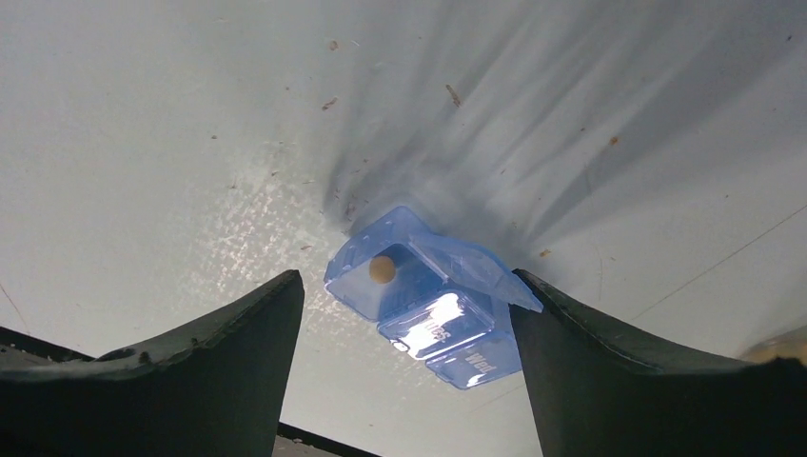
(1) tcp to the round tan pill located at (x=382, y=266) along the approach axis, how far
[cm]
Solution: Approximately 0.6 cm
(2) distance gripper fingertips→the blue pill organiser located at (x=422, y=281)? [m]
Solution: Approximately 0.007 m
